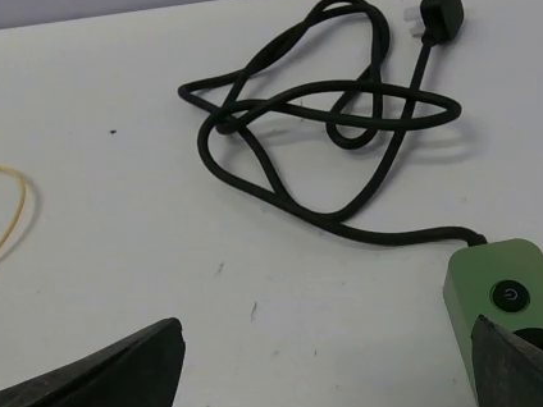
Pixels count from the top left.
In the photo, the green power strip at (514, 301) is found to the right of the gripper.
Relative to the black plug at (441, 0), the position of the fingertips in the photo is lower.
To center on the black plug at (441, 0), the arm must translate right.
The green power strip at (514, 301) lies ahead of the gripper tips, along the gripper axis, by 5.2 cm.
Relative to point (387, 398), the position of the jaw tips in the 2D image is higher.
